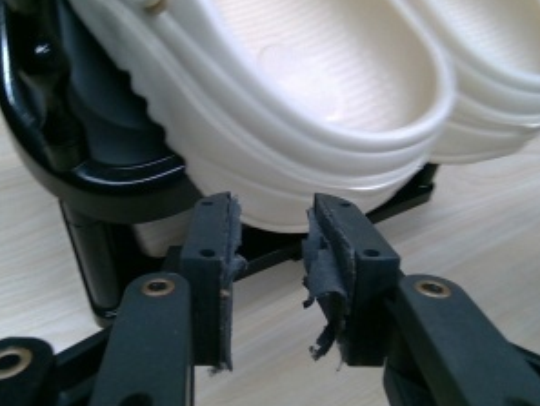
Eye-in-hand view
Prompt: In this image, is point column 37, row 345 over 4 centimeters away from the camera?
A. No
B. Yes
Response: B

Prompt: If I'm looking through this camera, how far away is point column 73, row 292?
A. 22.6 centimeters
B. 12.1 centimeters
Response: A

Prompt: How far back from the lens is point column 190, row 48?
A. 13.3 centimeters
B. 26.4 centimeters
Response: A

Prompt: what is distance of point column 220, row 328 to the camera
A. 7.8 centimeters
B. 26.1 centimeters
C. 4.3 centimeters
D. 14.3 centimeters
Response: A

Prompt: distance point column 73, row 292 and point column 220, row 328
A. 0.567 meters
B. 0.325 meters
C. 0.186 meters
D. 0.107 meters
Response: C

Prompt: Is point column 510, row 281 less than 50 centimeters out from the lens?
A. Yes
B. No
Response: A

